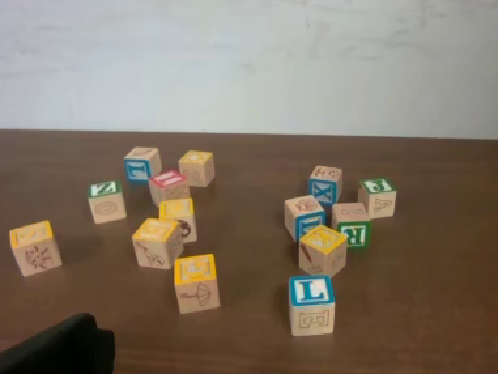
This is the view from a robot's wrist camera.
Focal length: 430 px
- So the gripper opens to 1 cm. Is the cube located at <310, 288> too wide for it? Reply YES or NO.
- YES
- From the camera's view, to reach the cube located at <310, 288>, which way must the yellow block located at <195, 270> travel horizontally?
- right
